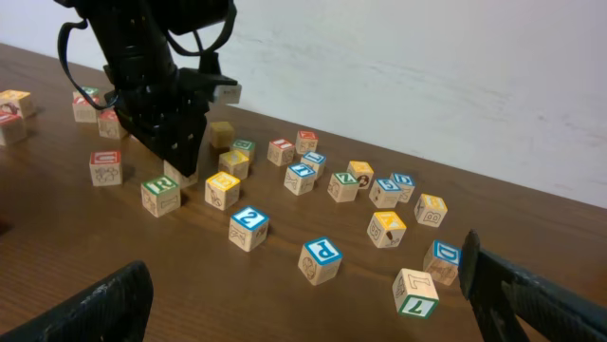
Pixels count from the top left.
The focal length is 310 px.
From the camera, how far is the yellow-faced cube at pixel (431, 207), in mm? Around 407 millimeters.
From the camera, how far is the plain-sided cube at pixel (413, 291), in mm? Around 279 millimeters.
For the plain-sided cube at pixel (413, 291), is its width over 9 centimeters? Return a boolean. false
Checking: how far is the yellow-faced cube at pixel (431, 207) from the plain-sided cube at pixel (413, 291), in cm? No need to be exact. ~16 centimeters
